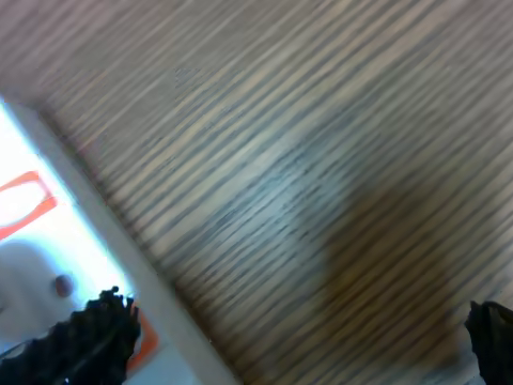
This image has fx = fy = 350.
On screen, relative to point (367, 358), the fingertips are higher.
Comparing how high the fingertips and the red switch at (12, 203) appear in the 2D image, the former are lower.
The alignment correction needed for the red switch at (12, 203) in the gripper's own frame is 9.1 centimeters to the left and 2.4 centimeters up.
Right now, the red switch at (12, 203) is 9.6 centimeters from the gripper tips.
